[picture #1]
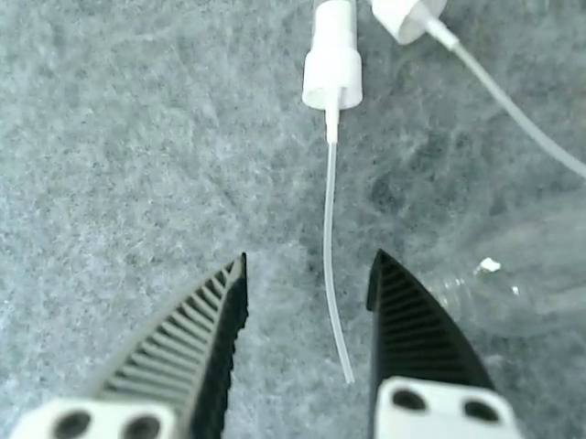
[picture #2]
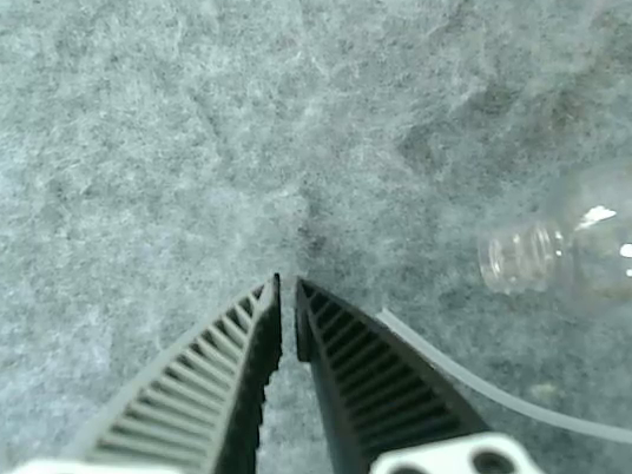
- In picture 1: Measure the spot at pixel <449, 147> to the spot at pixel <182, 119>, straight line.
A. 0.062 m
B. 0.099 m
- B
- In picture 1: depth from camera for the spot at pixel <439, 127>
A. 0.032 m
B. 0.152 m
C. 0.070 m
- B
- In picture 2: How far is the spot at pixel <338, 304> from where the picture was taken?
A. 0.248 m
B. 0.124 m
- B
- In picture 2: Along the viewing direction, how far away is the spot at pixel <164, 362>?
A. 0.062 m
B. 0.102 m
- B
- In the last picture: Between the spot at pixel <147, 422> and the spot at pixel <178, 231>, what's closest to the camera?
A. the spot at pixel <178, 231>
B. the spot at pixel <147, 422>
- B
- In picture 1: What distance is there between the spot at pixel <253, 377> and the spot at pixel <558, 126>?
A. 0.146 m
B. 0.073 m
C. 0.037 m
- A
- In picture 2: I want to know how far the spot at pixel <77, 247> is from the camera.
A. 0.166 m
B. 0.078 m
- A
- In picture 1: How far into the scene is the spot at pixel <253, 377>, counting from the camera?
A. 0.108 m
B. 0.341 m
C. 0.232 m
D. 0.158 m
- D
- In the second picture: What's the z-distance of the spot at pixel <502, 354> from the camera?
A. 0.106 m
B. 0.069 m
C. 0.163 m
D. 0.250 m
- C
